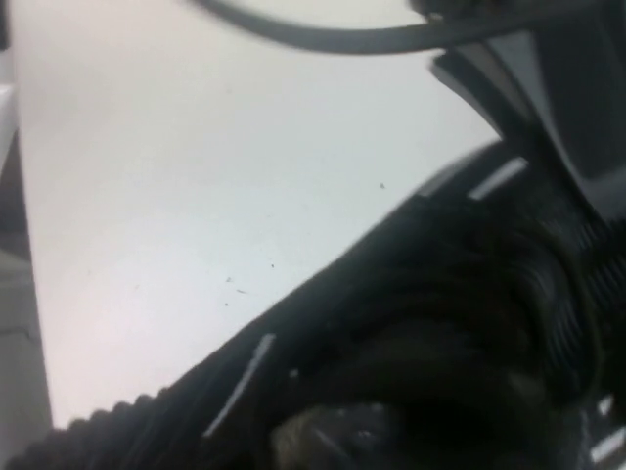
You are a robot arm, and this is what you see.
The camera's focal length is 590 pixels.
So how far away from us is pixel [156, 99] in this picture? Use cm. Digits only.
43.4
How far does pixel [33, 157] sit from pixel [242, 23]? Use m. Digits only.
0.181
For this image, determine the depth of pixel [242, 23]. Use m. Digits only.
0.450
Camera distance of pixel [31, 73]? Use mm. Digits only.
432
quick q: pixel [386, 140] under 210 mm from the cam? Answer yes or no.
no
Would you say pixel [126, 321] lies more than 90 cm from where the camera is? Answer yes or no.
no
